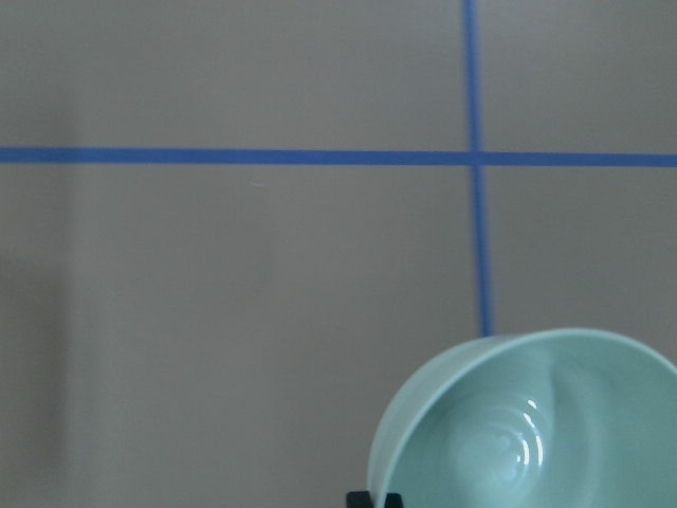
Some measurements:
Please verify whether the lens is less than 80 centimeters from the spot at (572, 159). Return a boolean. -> true
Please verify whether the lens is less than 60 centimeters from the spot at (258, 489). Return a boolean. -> true
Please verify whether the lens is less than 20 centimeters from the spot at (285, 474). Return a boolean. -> false
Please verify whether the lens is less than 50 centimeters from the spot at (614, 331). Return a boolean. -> true
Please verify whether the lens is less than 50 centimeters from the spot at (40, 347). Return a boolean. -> true
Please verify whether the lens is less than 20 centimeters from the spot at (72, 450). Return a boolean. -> false
